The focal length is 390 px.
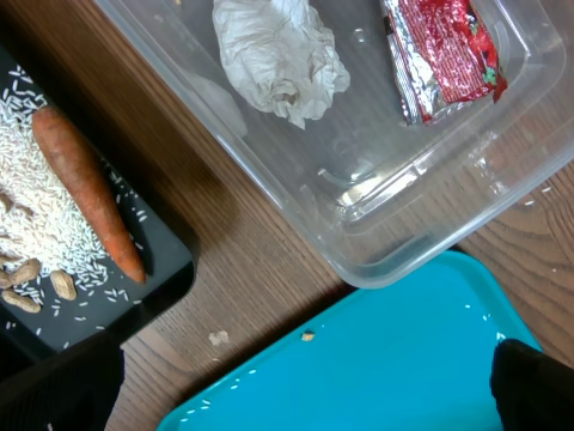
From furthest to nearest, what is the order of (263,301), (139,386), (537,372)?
(139,386), (263,301), (537,372)

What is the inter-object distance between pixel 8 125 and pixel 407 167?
0.867 ft

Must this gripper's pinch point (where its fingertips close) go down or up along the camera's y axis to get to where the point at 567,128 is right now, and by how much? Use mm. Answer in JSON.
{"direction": "up", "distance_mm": 74}

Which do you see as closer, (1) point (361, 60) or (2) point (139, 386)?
(1) point (361, 60)

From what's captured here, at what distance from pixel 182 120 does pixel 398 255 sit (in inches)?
6.63

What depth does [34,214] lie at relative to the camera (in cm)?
27.5

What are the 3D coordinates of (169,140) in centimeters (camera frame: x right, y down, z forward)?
(-7.9, -5.0, 26.7)

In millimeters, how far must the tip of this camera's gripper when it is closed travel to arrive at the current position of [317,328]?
208

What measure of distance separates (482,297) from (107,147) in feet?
0.950

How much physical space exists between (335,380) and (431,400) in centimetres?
8.2

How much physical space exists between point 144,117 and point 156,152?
2.4 centimetres

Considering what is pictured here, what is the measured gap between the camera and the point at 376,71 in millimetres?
246

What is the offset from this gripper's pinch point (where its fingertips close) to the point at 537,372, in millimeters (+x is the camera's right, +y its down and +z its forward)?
(46, -3, -20)

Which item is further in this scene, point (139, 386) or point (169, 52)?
point (139, 386)

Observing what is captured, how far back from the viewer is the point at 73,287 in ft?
0.964

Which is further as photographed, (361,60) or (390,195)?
(390,195)

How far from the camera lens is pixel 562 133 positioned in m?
0.168

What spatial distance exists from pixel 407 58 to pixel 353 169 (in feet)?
0.254

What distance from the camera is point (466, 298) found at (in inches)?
11.26

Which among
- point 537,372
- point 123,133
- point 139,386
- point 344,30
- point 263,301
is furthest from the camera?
point 139,386

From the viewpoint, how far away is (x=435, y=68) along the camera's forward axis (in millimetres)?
217

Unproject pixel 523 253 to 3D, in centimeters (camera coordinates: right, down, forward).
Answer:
(17.7, 2.8, 28.0)

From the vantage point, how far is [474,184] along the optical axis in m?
0.268

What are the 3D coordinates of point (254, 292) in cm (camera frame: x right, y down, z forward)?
(-2.4, 5.8, 29.5)

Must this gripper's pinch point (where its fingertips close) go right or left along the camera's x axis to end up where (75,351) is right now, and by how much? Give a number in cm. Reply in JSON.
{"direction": "left", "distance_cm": 4.8}

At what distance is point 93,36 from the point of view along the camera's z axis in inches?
9.94

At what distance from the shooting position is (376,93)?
25.0cm
